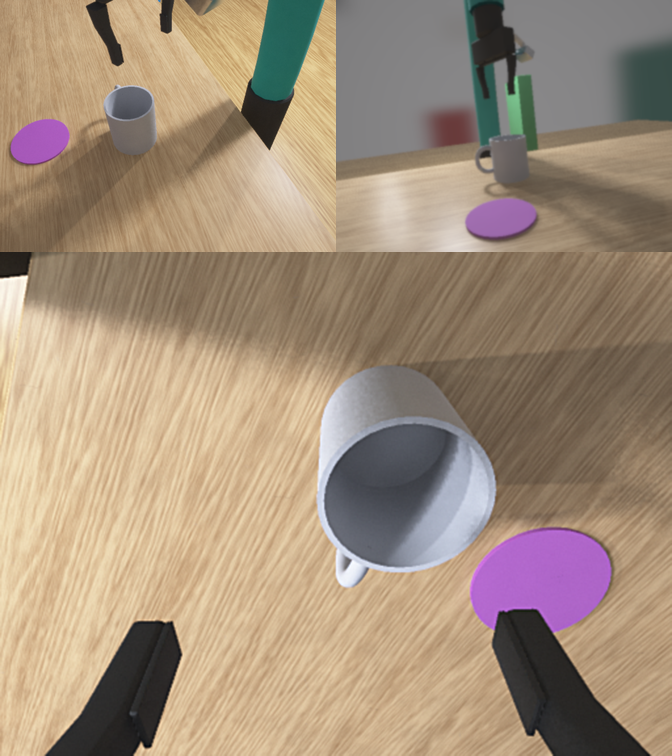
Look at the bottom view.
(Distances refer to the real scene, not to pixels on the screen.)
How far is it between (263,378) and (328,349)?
0.041 metres

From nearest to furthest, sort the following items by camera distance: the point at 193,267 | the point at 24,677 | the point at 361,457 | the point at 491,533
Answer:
1. the point at 193,267
2. the point at 361,457
3. the point at 491,533
4. the point at 24,677

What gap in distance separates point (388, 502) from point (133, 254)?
0.189 metres

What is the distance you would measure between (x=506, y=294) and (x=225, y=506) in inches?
8.23

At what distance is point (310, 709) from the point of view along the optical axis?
1.353ft

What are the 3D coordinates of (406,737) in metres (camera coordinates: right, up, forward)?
(0.066, -0.218, 0.433)

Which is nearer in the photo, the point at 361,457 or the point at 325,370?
the point at 325,370

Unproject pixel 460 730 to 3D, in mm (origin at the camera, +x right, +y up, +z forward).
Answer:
(115, -209, 429)

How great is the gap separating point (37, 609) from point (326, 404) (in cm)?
27.2

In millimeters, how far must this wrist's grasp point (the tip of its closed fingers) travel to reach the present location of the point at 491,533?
226

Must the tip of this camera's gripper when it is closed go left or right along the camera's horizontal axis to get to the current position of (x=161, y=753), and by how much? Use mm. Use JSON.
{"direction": "left", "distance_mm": 167}

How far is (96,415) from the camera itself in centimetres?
27.7

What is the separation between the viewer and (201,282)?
0.242 metres

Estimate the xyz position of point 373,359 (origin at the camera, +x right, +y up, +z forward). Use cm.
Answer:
(2.1, 8.2, 26.2)

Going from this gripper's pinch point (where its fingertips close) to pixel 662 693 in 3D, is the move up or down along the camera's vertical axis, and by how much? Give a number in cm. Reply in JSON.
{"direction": "down", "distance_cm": 13.2}

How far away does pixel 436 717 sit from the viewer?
419mm

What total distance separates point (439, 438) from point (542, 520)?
0.326 ft

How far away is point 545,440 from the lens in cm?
28.7

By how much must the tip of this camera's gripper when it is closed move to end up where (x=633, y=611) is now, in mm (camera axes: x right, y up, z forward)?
(229, -49, 235)

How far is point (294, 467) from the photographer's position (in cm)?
29.5

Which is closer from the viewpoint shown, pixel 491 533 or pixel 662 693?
pixel 491 533

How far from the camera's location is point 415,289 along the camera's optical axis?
0.244 meters

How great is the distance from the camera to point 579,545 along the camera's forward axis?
0.322 m

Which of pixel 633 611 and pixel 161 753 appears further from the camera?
pixel 161 753

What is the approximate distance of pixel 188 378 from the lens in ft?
0.874

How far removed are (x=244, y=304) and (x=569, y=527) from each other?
0.252 m

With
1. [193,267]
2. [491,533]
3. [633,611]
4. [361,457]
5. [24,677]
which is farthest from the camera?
[24,677]
